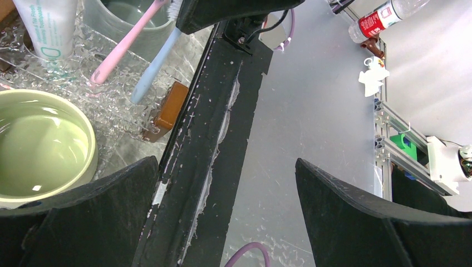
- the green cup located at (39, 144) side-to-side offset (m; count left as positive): +0.21
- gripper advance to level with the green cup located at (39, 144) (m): 0.07
